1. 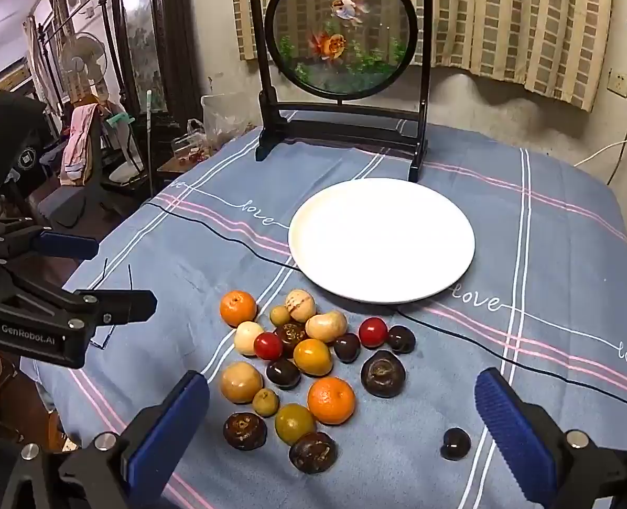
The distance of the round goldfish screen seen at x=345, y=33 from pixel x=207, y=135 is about 39.7 inches.
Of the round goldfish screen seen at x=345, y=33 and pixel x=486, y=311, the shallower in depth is pixel x=486, y=311.
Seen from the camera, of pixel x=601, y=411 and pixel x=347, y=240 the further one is pixel x=347, y=240.
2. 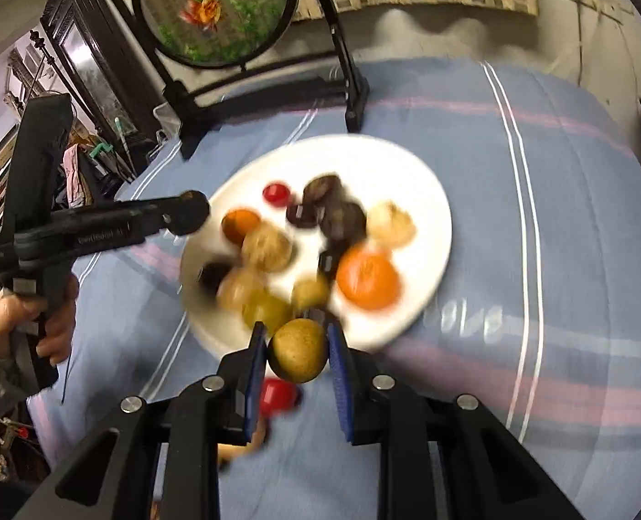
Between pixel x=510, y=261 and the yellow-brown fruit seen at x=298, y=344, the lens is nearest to the yellow-brown fruit seen at x=298, y=344.
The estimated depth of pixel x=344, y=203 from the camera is 9.5 inches.
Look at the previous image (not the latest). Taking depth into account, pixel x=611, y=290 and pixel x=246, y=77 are 65.9 inches apart.
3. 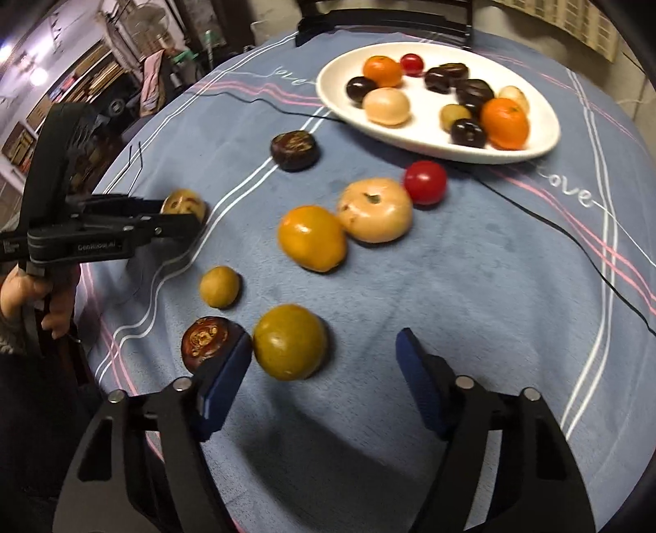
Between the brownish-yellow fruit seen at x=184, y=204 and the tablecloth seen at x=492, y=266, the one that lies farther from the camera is the brownish-yellow fruit.
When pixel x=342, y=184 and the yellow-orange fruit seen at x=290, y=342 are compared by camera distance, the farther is pixel x=342, y=184.
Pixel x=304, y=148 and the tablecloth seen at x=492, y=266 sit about 6.5 inches from each other.
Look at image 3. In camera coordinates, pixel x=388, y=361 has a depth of 5.0 inches.
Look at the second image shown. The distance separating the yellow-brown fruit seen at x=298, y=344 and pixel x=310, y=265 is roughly 5.7 inches.
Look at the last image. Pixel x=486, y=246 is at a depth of 5.5 inches.
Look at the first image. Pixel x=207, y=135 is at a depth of 52.9 inches.
